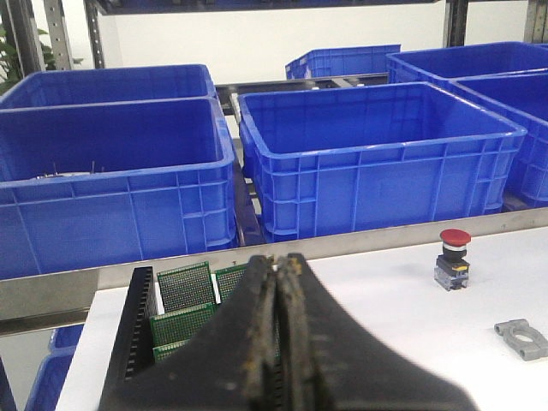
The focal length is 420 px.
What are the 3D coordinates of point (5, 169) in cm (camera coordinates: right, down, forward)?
(-45.6, -3.1, 72.3)

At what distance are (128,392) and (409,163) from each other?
23.55 inches

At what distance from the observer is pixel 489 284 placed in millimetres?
575

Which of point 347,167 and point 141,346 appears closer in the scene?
point 141,346

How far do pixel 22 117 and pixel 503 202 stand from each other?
0.822 m

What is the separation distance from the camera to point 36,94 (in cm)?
88.7

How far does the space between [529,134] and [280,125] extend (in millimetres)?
423

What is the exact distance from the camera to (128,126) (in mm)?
771

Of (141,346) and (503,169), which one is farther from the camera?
(503,169)

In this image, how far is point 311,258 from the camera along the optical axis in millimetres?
638

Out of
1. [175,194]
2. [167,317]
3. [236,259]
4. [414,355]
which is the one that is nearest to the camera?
[167,317]

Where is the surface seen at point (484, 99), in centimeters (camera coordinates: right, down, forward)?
(37.7, -15.9, 76.6)

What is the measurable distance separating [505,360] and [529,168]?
0.368m

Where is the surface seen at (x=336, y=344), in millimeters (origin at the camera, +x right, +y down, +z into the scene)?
(10, 26, 69)

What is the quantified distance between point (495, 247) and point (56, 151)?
758mm

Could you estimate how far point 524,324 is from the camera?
492 mm

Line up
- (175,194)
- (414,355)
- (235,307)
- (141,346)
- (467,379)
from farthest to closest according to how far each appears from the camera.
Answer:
(175,194) > (414,355) > (467,379) > (141,346) > (235,307)

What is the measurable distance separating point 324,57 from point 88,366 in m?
1.420

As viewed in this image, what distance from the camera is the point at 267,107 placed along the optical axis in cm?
80.5

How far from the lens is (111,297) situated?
0.566 meters

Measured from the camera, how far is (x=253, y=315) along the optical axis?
0.080m

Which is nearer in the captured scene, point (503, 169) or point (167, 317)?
point (167, 317)

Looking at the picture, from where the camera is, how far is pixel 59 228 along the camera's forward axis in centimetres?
53.7
